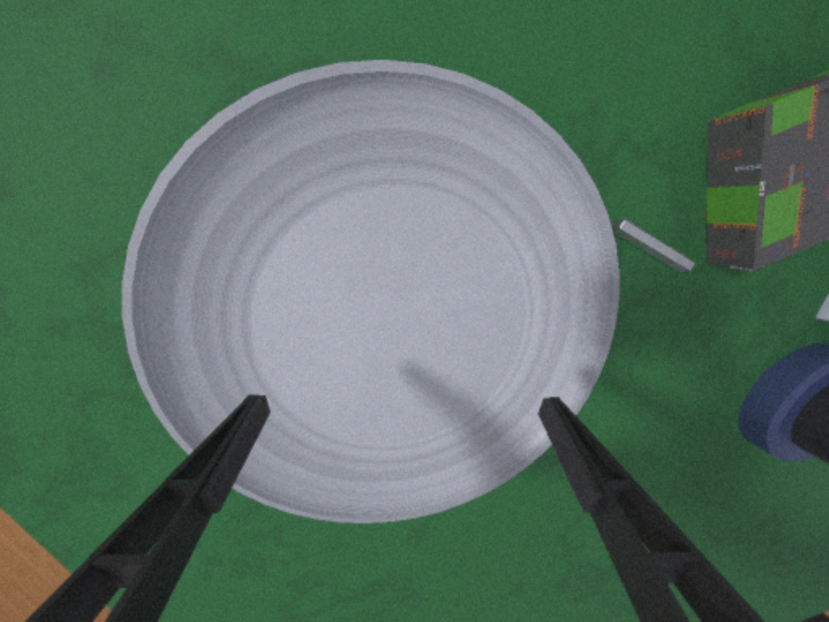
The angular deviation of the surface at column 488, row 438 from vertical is 67°.
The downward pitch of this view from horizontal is 69°.
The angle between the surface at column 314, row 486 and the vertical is 59°.
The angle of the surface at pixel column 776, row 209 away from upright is 90°.
